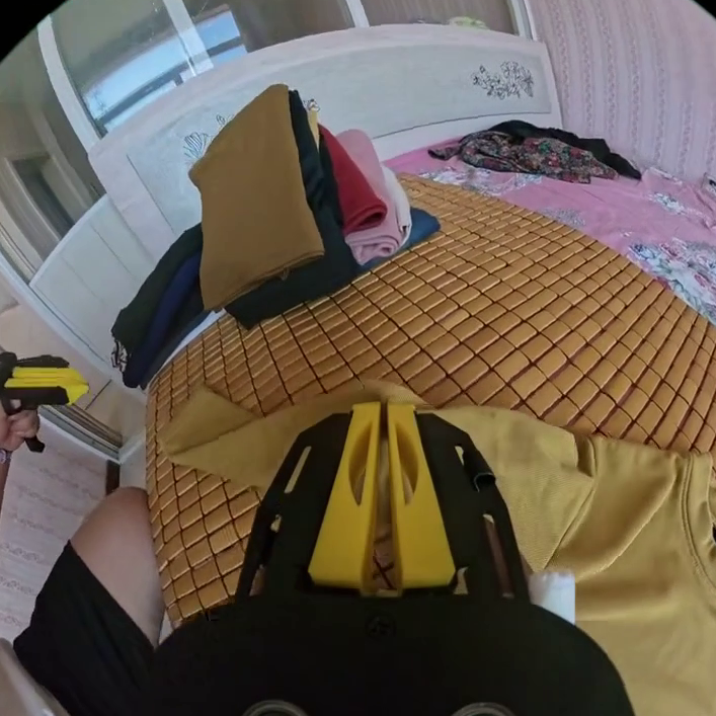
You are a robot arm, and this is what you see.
Where along the depth axis is the spot at [598, 208], counting from the camera, in meters? 0.428 m.
I'd like to know the distance between the spot at [598, 208] and the spot at [586, 407]. Measure in meters. 0.518 m.
Need to know the nearer one: the spot at [456, 307] or the spot at [343, 537]. The spot at [343, 537].
Is the spot at [173, 409] nearer to the camera than the spot at [524, 367], or the other way round? The spot at [524, 367].
does the spot at [163, 350] sit further than 0.2 m away from the lens
True or false? True.
